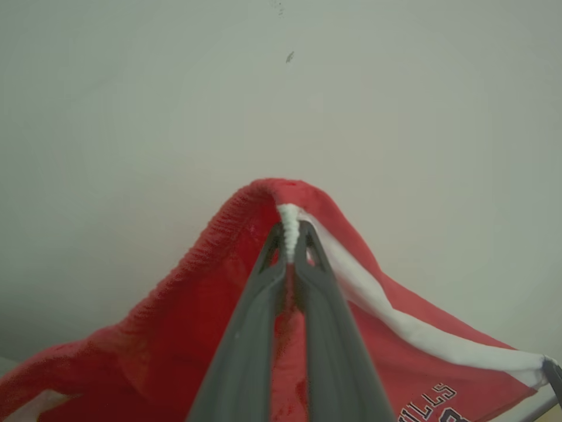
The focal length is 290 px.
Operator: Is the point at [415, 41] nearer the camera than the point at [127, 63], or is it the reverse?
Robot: the point at [127, 63]
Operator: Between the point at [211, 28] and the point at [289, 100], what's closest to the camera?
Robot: the point at [211, 28]
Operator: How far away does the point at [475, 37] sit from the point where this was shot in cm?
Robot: 30.6 cm
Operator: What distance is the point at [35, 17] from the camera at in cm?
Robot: 18.7 cm
